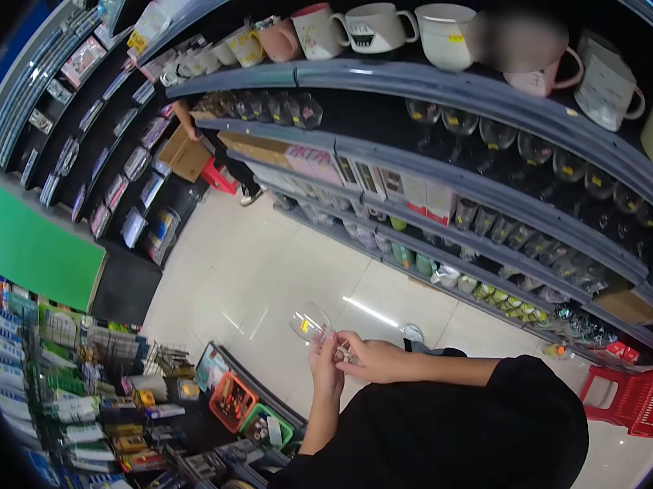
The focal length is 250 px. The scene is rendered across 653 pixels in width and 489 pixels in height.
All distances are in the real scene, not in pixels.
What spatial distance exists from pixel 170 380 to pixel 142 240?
1587 mm

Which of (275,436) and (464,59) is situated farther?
(275,436)

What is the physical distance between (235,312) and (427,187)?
6.126ft

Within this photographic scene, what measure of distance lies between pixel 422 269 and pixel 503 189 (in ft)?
2.813

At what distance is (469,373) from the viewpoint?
0.325 m

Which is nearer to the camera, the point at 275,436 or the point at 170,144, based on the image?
the point at 275,436

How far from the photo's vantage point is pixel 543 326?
32.39 inches

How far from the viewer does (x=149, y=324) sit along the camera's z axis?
2040mm

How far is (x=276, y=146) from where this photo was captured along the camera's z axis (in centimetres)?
92.5

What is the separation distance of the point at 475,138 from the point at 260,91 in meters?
0.656

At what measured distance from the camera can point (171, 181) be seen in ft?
6.957

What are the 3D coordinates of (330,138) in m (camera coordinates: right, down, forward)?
(0.008, -0.276, 0.617)

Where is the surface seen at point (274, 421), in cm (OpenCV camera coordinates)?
(-30.7, 98.2, 112.0)

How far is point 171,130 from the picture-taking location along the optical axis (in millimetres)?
1788

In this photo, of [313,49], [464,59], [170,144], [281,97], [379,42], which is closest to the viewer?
[464,59]

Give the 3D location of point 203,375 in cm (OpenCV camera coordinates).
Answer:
(-87.1, 92.2, 144.0)

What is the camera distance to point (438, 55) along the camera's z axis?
25.3 centimetres

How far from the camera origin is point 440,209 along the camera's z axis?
656mm

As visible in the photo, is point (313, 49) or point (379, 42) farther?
point (313, 49)

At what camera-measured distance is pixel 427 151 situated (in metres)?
0.523

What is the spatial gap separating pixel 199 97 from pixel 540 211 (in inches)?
57.00

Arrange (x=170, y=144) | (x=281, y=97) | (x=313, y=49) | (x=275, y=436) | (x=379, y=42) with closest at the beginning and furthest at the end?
(x=379, y=42) → (x=313, y=49) → (x=281, y=97) → (x=275, y=436) → (x=170, y=144)

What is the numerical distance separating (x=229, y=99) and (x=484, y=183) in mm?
943
